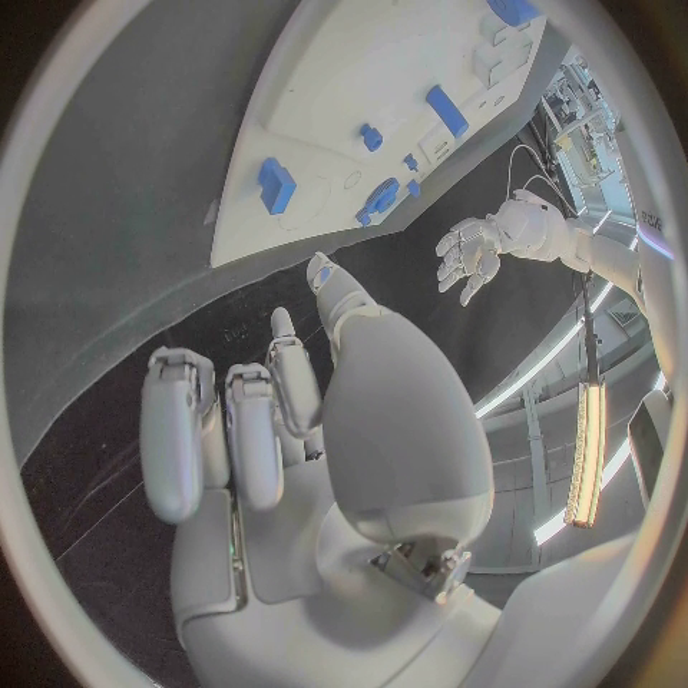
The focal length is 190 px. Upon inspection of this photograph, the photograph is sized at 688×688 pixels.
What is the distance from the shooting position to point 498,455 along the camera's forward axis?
197.0cm

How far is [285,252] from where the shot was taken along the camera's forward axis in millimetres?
248

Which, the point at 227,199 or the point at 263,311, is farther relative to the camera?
the point at 263,311

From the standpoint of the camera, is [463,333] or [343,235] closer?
[343,235]

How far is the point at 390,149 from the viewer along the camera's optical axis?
0.161 m

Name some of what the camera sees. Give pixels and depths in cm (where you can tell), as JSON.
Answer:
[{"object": "board", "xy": [360, 58]}, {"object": "gear", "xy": [379, 199], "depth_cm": 25.8}]

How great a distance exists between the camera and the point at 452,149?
23.7cm

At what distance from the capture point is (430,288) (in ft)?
3.288

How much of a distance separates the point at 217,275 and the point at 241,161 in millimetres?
112

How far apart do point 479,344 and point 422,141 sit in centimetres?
113.2

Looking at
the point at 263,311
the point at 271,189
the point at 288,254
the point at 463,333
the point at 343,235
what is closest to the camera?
the point at 271,189

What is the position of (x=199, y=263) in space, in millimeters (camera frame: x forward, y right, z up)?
(137, -118, 56)

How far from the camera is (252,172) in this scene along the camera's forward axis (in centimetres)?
10.0

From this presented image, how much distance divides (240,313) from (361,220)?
545mm

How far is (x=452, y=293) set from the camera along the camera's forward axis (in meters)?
0.968

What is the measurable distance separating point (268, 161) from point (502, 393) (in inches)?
102.01

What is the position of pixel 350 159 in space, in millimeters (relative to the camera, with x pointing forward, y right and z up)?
(152, 13, 140)

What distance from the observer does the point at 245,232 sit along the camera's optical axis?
5.82 inches
